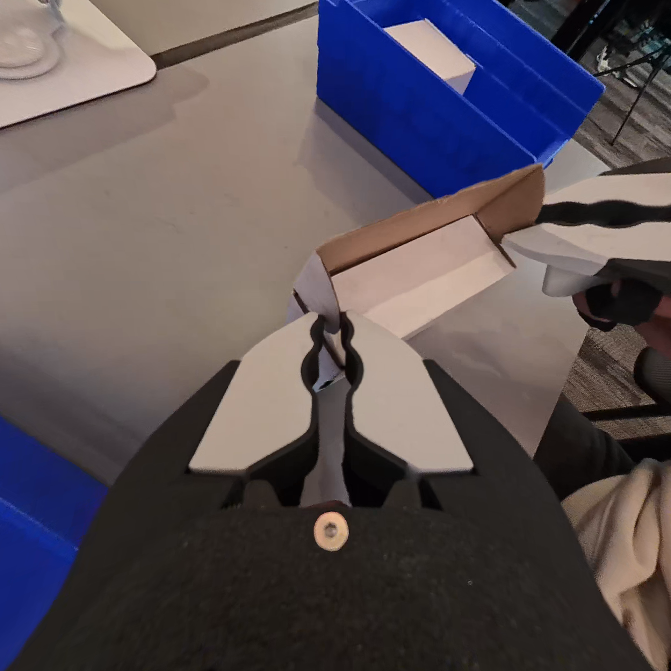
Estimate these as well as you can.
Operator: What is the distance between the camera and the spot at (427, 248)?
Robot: 18.1 centimeters
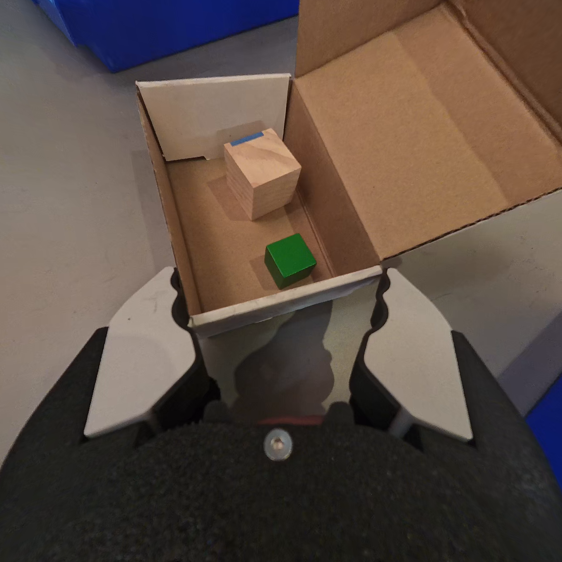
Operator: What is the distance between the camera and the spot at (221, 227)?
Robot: 18.0 centimeters
